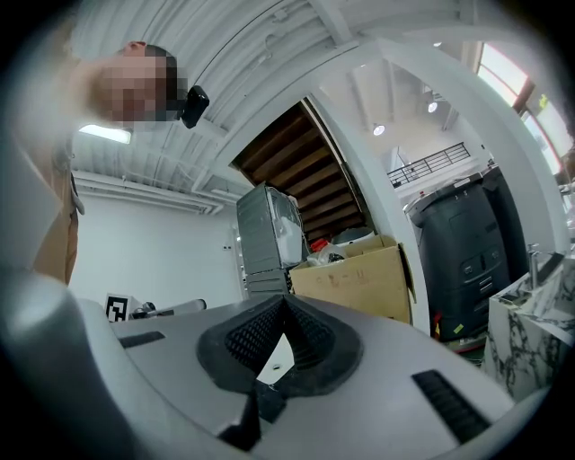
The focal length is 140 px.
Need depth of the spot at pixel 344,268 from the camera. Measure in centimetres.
52.4 centimetres.
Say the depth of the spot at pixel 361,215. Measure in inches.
88.0 inches.
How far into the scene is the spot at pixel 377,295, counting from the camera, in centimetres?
45.3 centimetres.
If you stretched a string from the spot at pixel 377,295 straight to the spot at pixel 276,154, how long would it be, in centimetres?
194.6 centimetres.
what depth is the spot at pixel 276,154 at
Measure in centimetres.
177.3 centimetres.
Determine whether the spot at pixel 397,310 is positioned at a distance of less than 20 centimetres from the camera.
Nope.
